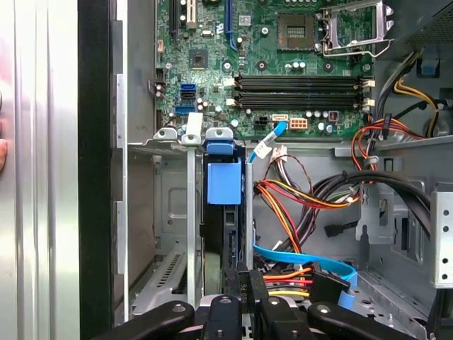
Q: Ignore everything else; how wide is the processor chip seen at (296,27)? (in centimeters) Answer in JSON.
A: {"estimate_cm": 4.1}
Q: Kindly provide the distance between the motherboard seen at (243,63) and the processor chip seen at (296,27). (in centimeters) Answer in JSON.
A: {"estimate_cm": 7.2}
